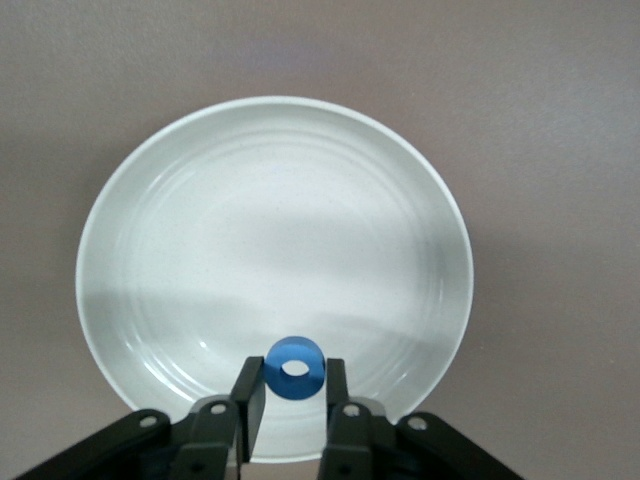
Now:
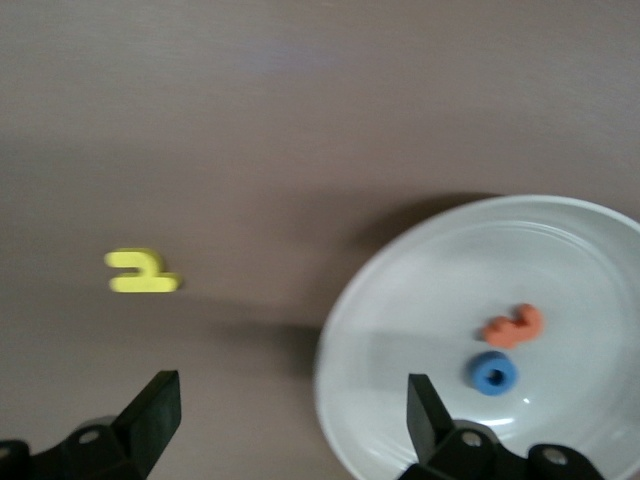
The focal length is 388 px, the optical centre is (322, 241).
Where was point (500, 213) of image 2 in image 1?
[273, 119]
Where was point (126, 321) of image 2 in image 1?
out of view
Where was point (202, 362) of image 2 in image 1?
out of view
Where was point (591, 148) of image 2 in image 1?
[379, 71]
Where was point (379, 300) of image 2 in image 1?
[157, 210]
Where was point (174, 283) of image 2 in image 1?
out of view
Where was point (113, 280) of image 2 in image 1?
out of view
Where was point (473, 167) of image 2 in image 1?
[260, 77]
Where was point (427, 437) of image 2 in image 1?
on the gripper
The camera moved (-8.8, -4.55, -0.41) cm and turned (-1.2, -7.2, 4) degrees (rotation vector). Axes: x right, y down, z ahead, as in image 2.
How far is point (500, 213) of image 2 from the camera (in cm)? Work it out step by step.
In image 1: (273, 119)
Lens distortion: small
Without the rotation = (273, 119) rotated by (1.2, 7.2, -4) degrees = (313, 113)
Shift in x = 313 - 500 = -187 px
Pixels from centre = 313 - 322 = -9 px
Depth = (focal length × move right - pixels from centre × move ahead) / shift = (388 × (-8.8) - (-9) × (-0.41)) / (-187) = (-3414.4 - 3.69) / (-187) = -3418.09 / (-187) = 18.3 cm
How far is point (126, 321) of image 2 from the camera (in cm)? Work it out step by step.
In image 1: out of view, so can't triangulate
Depth ≈ 22.2 cm
